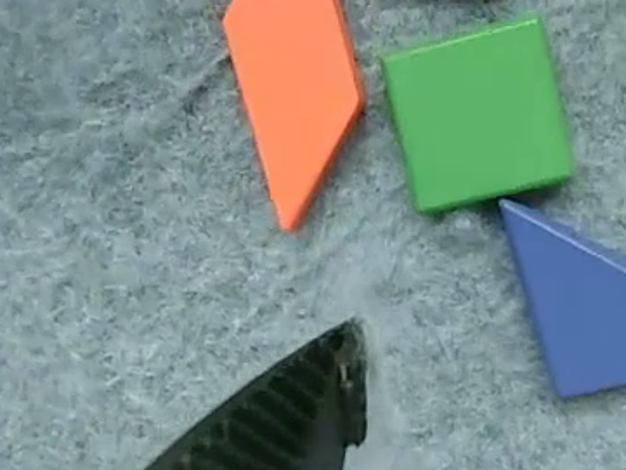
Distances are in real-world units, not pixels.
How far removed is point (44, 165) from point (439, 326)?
103mm

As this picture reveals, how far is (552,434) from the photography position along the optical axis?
18.5cm

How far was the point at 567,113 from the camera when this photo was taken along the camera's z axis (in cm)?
16.9

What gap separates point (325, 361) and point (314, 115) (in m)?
0.069

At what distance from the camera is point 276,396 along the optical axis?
111 mm

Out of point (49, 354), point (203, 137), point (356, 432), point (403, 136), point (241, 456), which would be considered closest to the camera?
point (241, 456)

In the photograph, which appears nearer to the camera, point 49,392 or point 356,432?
point 356,432

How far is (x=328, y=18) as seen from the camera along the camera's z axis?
0.546 feet

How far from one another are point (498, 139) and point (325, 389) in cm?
7.6

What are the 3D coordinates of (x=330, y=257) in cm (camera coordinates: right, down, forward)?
(0.4, 0.5, 18.7)

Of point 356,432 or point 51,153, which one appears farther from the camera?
point 51,153

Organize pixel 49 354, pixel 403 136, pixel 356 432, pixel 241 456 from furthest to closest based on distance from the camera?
pixel 49 354 > pixel 403 136 > pixel 356 432 > pixel 241 456

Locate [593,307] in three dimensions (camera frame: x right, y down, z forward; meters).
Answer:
(0.061, 0.016, 0.166)

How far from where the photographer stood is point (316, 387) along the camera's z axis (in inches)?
4.51

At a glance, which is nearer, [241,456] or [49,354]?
[241,456]

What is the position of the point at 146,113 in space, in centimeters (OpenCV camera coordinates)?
(-3.9, -2.9, 19.1)

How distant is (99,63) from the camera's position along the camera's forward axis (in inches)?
7.51

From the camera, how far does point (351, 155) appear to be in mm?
182

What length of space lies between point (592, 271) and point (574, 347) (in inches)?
0.70

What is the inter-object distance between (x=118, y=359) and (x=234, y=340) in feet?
0.102

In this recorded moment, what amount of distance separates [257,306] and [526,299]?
0.065 metres

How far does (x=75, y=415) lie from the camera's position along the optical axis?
0.212 m

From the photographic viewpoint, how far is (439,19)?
0.172m
